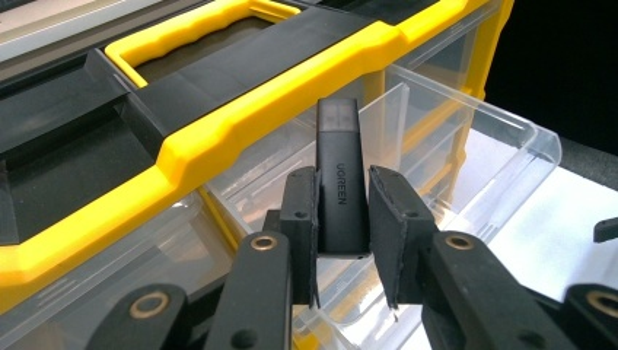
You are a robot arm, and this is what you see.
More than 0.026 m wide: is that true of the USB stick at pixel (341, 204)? Nope.
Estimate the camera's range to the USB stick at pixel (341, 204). 9.3 cm.
